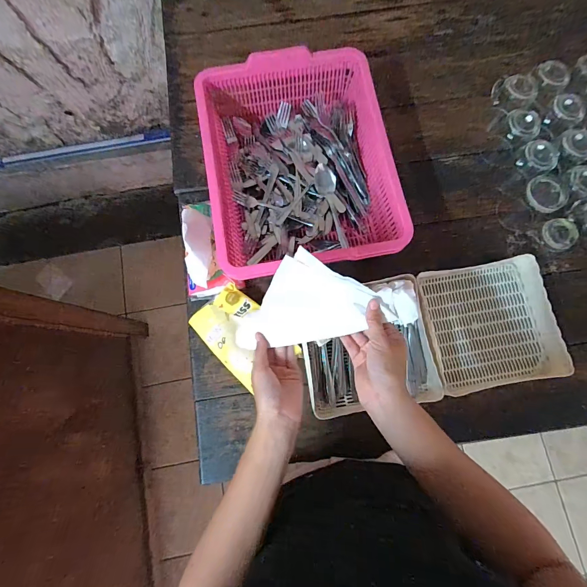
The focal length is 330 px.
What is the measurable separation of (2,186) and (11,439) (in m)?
1.167

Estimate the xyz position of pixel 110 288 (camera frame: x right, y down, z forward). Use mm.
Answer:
(-801, -21, 1430)

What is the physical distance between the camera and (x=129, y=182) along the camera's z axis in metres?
1.388

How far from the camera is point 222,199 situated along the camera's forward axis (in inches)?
21.62

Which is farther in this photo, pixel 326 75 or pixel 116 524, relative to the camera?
pixel 116 524

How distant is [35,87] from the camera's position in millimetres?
1014

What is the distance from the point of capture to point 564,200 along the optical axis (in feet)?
1.812

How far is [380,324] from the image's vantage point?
0.370 meters

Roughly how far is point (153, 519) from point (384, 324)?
114.7 cm

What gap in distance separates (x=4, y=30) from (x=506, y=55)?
48.20 inches

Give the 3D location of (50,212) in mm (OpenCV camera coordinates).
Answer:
(-1062, -353, 1423)

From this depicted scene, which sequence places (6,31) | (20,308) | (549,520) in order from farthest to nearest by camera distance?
(549,520) → (6,31) → (20,308)

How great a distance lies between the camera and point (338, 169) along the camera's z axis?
2.003 feet

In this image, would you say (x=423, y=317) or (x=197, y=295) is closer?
(x=423, y=317)

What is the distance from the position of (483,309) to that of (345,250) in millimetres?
289

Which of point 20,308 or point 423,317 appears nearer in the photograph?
point 423,317

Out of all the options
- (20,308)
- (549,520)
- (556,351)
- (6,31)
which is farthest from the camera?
(549,520)

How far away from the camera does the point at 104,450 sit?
2.845 ft

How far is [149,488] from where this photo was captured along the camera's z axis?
43.44 inches

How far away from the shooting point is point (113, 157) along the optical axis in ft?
4.217

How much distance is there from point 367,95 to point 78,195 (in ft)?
4.326

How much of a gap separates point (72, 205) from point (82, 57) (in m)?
0.656

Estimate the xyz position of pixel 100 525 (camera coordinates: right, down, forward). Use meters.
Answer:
(-0.480, 0.577, 0.812)
